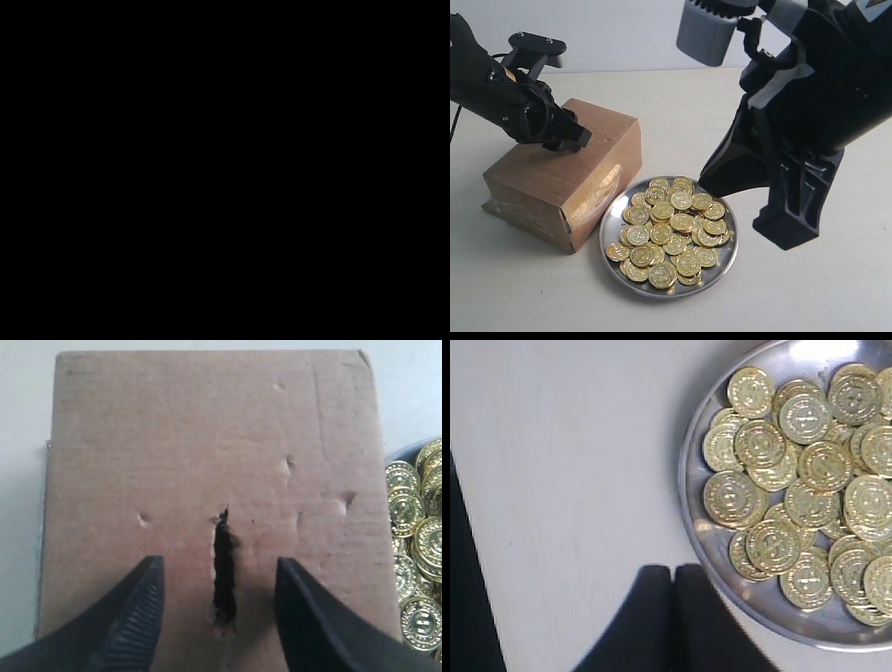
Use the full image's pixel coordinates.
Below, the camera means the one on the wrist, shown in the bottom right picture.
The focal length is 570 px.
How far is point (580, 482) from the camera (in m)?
0.379
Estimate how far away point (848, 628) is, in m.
0.343
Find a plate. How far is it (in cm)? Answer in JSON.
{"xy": [754, 599], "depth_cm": 35.2}
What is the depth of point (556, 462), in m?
0.383
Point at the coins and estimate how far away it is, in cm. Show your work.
Pixel: (844, 476)
Opposite edges: (798, 466), (851, 466)
Span in the image = 851 − 798 = 53 px
Physical span ≈ 3.3 cm
Distance from the camera = focal length × physical span / span in the image = 570 × 3.3 / 53 = 35.5 cm
